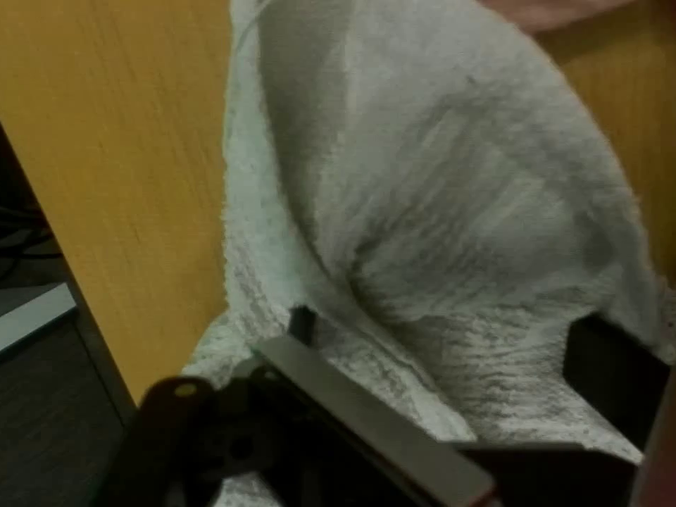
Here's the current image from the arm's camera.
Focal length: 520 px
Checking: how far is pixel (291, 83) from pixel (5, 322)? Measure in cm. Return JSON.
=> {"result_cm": 167.2}
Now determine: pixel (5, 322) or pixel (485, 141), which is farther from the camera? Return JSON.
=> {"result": "pixel (5, 322)"}
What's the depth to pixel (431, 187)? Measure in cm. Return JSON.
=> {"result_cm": 15.0}
